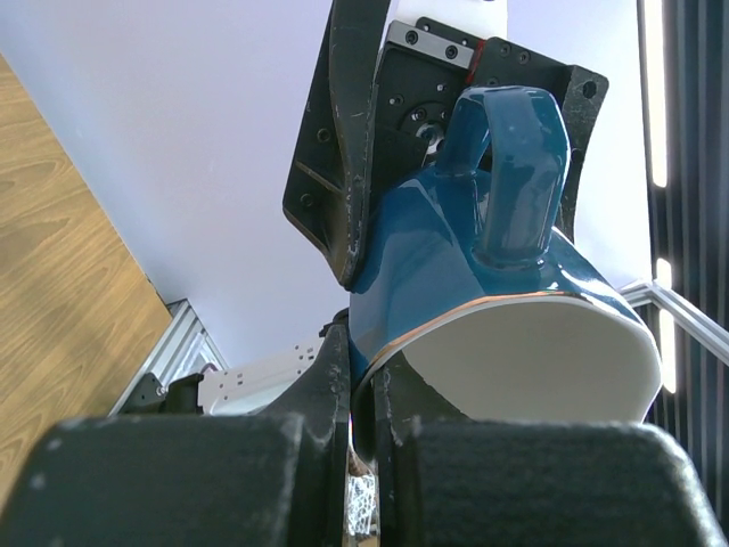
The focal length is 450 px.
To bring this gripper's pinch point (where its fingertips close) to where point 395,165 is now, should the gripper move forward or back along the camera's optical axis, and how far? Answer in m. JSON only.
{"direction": "forward", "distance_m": 0.071}

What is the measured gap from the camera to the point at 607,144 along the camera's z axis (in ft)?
2.643

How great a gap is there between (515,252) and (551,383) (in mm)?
54

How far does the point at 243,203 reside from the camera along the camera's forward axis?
2.697 ft

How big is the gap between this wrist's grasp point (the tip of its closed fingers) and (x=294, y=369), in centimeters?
49.2

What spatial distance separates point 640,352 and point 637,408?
20 millimetres

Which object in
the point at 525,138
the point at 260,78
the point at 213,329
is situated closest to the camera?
the point at 525,138

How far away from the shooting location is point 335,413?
0.249 ft

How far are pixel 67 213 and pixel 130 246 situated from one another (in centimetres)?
16.9

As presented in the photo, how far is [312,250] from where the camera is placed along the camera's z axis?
34.30 inches

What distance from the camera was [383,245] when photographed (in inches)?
5.44

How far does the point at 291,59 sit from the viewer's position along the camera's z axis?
716 millimetres

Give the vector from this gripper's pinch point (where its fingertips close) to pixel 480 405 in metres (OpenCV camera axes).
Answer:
(0.038, 0.024, -0.007)

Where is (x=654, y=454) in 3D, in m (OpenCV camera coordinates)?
(0.021, 0.013, 0.033)

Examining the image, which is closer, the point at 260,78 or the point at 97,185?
the point at 260,78

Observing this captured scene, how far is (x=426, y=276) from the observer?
4.38 inches

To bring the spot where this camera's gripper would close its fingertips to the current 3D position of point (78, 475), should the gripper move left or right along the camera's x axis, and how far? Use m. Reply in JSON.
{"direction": "left", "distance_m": 0.019}

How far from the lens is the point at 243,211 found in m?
0.829

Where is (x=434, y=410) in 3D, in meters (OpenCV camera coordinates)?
(0.012, 0.024, 0.078)

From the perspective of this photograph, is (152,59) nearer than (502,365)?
No

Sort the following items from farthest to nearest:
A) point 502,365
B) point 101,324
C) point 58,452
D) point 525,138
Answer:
point 101,324, point 502,365, point 525,138, point 58,452

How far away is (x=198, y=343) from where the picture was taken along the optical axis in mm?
909

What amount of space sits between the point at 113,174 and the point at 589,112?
805 millimetres

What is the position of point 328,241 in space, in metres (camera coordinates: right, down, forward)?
(-0.016, -0.014, 0.177)

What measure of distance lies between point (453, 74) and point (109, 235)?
0.724 m

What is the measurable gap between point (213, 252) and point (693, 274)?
2.956 m

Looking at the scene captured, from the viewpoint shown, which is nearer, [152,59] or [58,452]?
[58,452]
